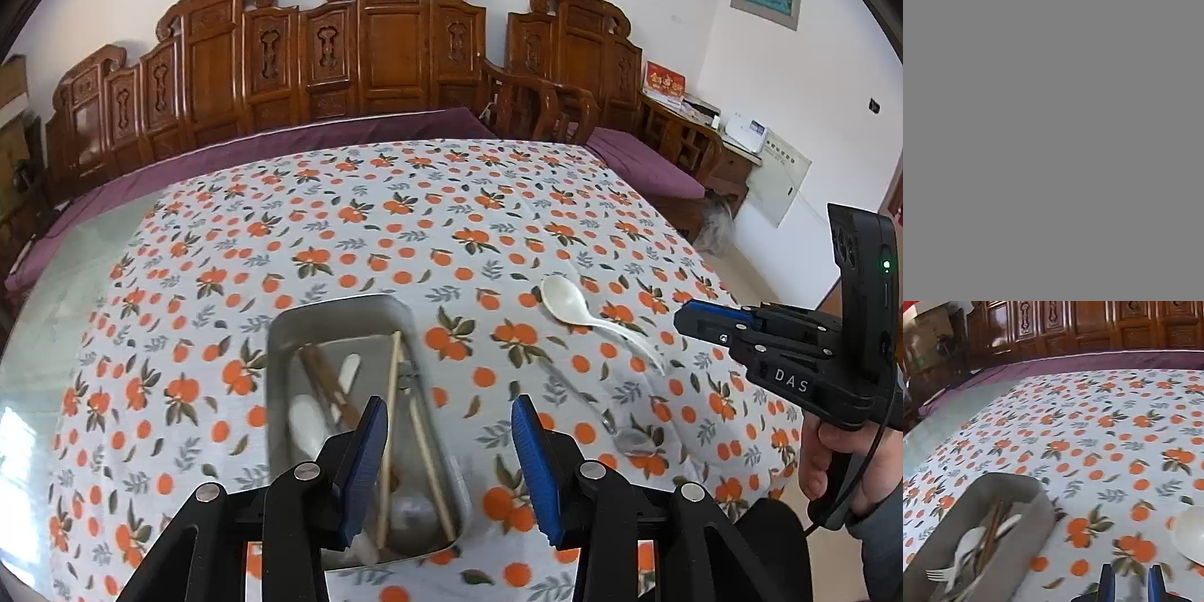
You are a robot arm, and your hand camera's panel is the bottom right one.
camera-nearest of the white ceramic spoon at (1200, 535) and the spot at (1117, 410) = The white ceramic spoon at (1200, 535).
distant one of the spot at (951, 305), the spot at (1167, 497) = The spot at (951, 305).
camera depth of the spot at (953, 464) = 59.7 cm.
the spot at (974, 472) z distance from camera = 53.4 cm.
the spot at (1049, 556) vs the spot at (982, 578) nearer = The spot at (982, 578).
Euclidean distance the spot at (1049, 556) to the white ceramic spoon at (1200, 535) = 16.7 cm.
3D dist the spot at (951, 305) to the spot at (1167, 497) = 237.5 cm.
